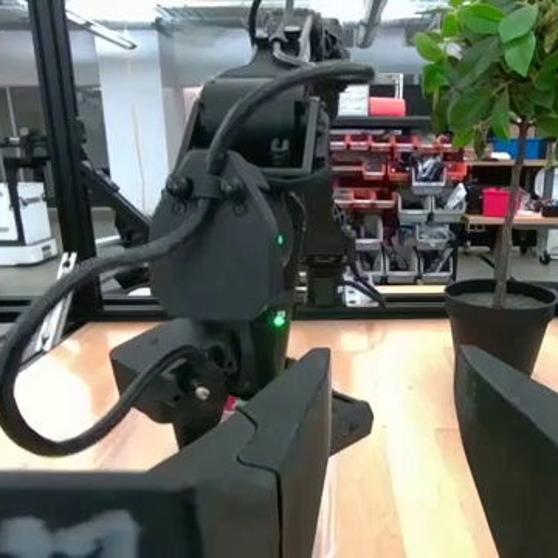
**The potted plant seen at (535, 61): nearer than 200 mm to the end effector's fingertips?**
No

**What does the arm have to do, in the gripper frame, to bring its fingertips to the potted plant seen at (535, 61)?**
Right: 141 mm, then up: 80 mm, then forward: 334 mm

